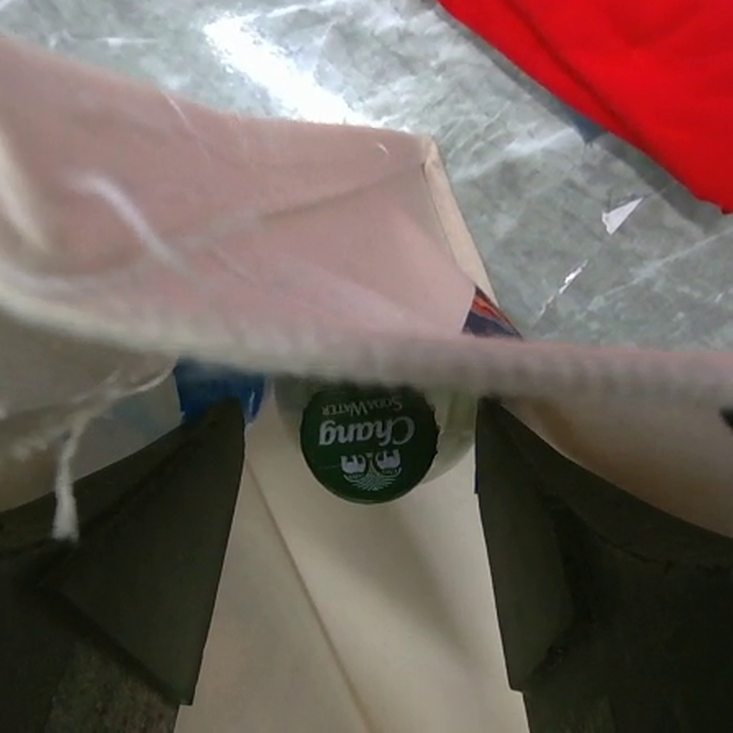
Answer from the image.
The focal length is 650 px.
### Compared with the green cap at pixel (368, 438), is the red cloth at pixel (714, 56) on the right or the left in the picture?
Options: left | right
right

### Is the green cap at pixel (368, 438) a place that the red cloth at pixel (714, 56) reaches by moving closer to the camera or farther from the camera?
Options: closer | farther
closer

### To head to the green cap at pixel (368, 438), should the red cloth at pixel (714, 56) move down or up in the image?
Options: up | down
down

